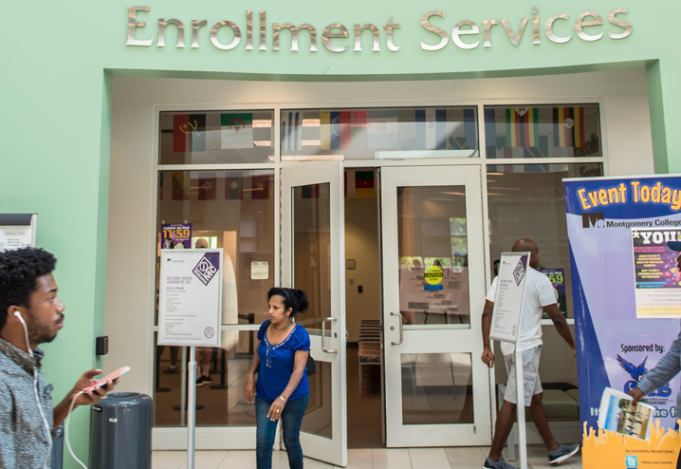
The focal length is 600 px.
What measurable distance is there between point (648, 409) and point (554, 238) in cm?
198

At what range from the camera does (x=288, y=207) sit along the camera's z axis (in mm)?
5564

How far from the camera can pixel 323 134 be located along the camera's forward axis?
19.3 ft

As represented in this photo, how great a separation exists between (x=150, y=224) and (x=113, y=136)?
37.0 inches

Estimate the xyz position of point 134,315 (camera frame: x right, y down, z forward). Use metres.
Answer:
(-1.93, 0.76, 5.64)

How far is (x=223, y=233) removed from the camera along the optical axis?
579 centimetres

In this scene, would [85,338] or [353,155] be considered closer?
[85,338]

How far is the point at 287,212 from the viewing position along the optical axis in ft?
18.3

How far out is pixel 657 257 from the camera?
413 centimetres

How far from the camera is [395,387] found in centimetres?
554

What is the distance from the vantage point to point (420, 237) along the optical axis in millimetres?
5658

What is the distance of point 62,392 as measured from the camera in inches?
171

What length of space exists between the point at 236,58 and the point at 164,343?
2264 millimetres

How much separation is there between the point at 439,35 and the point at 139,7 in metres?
2.37

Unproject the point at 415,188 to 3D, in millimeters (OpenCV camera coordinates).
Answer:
(725, -441, 5696)

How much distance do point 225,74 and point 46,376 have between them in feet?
8.66

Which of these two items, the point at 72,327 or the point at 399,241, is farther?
the point at 399,241

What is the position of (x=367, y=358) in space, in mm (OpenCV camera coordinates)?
(409, 1859, 8957)

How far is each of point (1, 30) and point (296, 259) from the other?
296 centimetres

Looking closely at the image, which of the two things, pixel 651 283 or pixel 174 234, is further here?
pixel 174 234

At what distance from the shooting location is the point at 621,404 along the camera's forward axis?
13.5 ft
